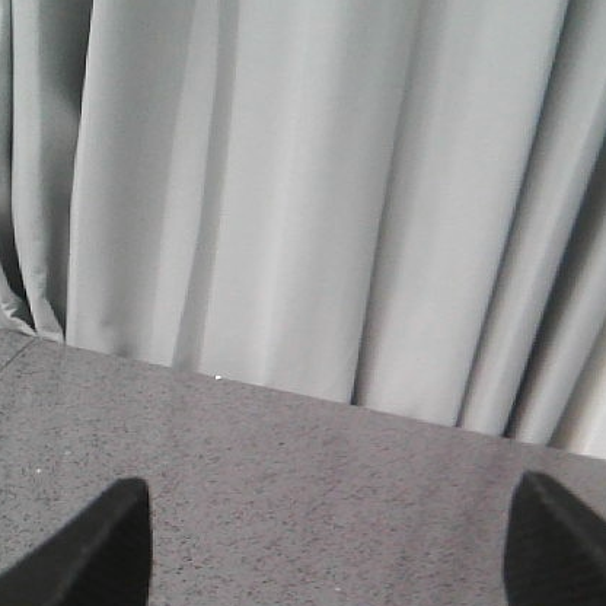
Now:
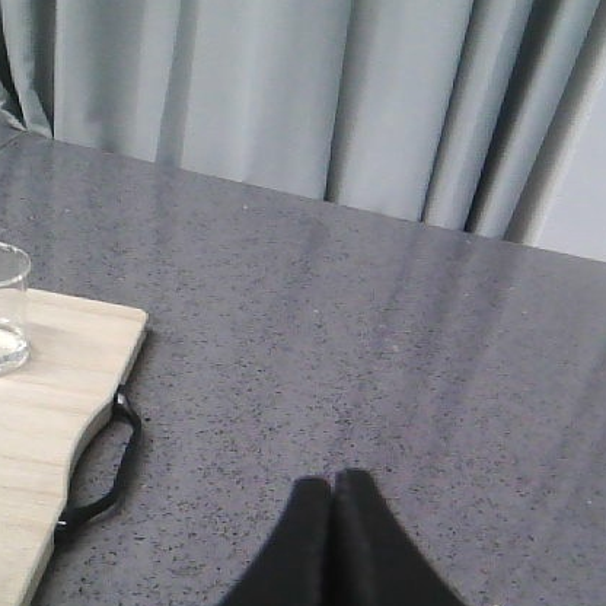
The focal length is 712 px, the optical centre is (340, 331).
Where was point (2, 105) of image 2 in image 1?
[12, 313]
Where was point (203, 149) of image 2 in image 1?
[222, 349]
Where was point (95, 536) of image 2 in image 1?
out of view
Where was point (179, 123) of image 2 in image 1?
[198, 323]
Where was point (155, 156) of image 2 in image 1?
[171, 359]
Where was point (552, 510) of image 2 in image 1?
out of view
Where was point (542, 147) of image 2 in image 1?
[591, 352]
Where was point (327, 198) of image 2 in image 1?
[354, 402]
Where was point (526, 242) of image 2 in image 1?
[575, 449]
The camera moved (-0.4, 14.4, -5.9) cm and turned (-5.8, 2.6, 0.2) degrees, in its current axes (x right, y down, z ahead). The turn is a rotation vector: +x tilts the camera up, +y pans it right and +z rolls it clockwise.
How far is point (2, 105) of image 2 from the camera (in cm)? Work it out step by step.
Same point in image 1: (12, 313)
Lens distortion: small
With the camera's turn undone = (12, 313) rotated by (5.8, -2.6, -0.2) degrees = (-31, 240)
Shift in y = 240 - 105 = 135 px
Pixels from centre = 240 - 331 = -91 px
Depth = (focal length * move down - pixels from centre * move ahead) / shift = (712 * 14.4 - (-91) * (-5.9)) / 135 = (10252.8 - 536.9) / 135 = 9715.9 / 135 = 72.0 cm
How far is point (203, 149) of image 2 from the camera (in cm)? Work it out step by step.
Same point in image 1: (222, 349)
Lens distortion: small
With the camera's turn undone = (222, 349) rotated by (5.8, -2.6, -0.2) degrees = (188, 277)
Shift in y = 277 - 149 = 128 px
Pixels from centre = 277 - 331 = -54 px
Depth = (focal length * move down - pixels from centre * move ahead) / shift = (712 * 14.4 - (-54) * (-5.9)) / 128 = (10252.8 - 318.6) / 128 = 9934.2 / 128 = 77.6 cm
